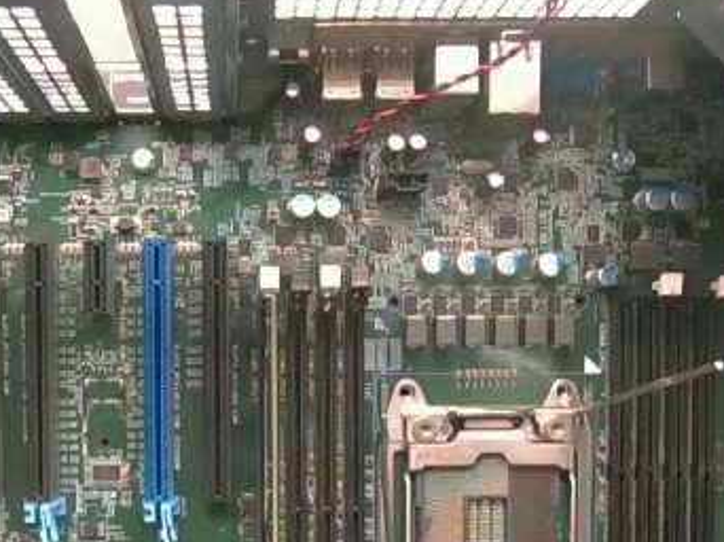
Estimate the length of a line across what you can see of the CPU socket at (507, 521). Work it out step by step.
Physical span: about 7.8 cm
Endpoints: (377, 521), (591, 521)
Apparent span = 591 - 377 = 214 px
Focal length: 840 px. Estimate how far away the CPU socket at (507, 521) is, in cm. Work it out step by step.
Distance from the camera = focal length * physical span / apparent span = 840 * 7.8 / 214 = 30.6 cm
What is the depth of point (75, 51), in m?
0.23
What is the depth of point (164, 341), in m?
0.28
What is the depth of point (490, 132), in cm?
29.0
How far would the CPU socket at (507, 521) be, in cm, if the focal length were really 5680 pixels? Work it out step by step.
Distance from the camera = focal length * physical span / apparent span = 5680 * 7.8 / 214 = 207.0 cm
